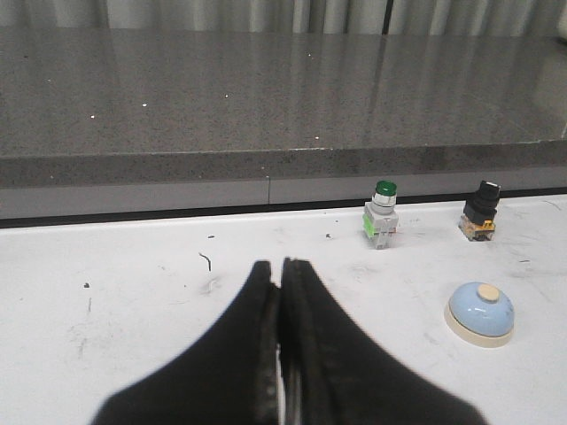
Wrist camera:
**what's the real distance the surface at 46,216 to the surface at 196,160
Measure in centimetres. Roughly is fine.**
20 cm

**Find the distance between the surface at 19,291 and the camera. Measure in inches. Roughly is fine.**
Its depth is about 17 in.

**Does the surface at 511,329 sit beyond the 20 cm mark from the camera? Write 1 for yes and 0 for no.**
1

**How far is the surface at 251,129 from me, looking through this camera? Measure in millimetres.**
Somewhere near 577 mm.

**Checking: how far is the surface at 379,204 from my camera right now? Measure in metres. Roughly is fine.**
That's 0.50 m.

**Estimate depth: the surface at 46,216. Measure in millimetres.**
The depth is 537 mm.

